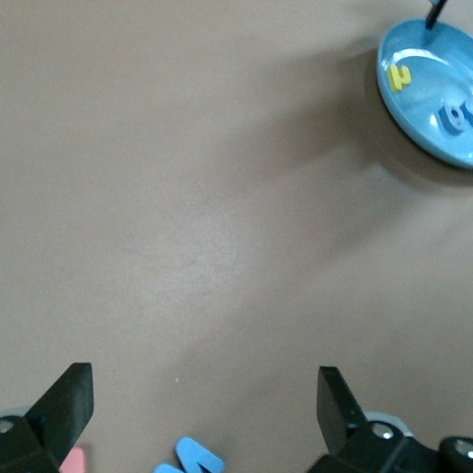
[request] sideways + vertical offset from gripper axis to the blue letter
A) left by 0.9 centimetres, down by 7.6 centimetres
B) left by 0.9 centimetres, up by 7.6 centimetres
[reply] A)
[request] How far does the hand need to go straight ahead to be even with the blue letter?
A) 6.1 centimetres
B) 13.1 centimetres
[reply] A)
